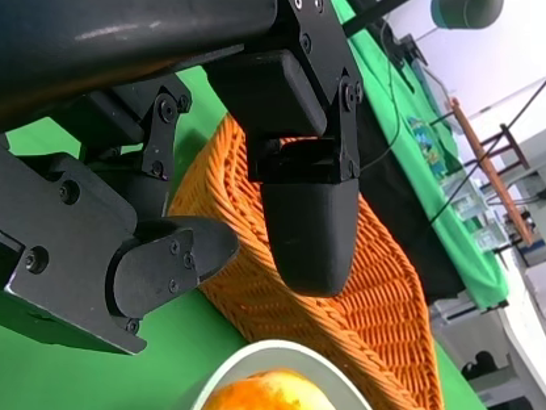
viewer distance to the spot at (541, 379):
1.27 m
the spot at (505, 224) depth (from camera):
1.18 m
range to the spot at (253, 347):
0.24 m
3D dist the spot at (505, 224) to the spot at (483, 51):
0.96 m
spatial distance the spot at (509, 61) to the spot at (534, 126):
0.29 m
3D distance between the spot at (370, 91) and the spot at (253, 347):
0.73 m
